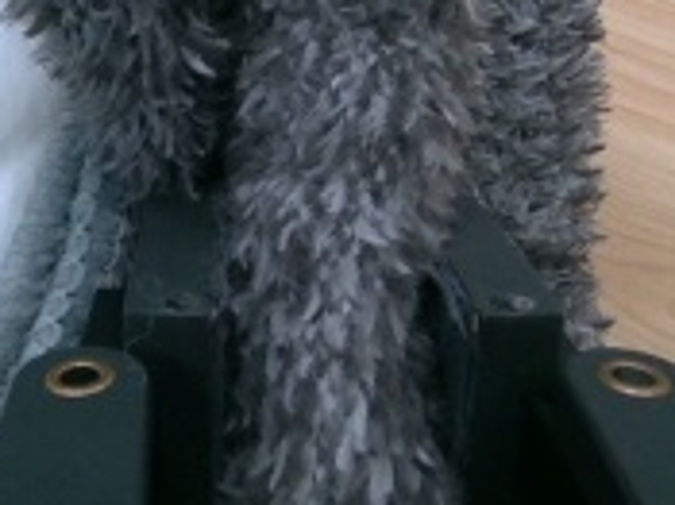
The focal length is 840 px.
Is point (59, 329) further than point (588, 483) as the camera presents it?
Yes

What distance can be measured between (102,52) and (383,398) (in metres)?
0.05

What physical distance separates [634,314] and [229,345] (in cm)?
16.9

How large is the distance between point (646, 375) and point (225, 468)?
3.8 cm

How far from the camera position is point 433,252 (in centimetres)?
8.5

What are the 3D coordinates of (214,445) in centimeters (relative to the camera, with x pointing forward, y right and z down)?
(7.7, -1.1, 1.7)

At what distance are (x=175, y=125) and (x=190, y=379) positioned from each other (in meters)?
0.03

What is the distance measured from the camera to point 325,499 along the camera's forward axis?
75 millimetres

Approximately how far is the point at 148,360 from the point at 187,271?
10mm

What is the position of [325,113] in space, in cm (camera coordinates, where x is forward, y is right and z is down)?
(8.5, -0.1, -1.4)

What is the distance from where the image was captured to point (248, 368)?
0.08 meters

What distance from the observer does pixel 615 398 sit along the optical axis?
71mm

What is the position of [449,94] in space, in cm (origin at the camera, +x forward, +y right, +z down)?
(8.7, 1.1, -1.6)

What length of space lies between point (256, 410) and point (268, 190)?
22 millimetres

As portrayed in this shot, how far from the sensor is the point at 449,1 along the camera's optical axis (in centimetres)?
8.8

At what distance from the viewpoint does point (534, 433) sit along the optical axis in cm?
7.6

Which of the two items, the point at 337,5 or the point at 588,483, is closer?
the point at 588,483

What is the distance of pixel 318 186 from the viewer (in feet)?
0.27

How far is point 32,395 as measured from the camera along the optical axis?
6.5cm

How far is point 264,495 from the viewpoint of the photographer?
7.7 centimetres
